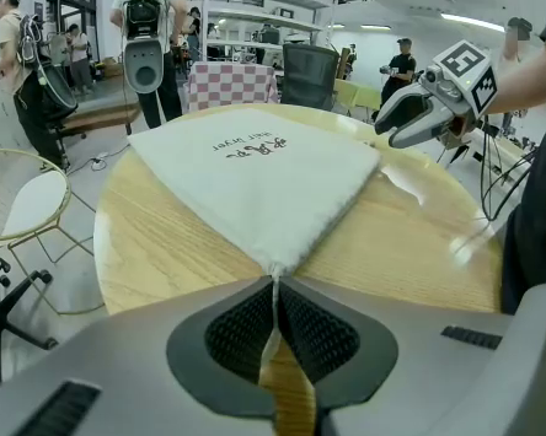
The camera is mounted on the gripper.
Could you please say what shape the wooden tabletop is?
Round
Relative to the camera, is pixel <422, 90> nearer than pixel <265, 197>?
no
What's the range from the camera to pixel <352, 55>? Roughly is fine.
roughly 449 cm
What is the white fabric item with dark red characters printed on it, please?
A hair dryer bag
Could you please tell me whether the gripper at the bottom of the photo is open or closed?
Closed, or nearly so
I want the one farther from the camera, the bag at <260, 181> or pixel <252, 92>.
pixel <252, 92>
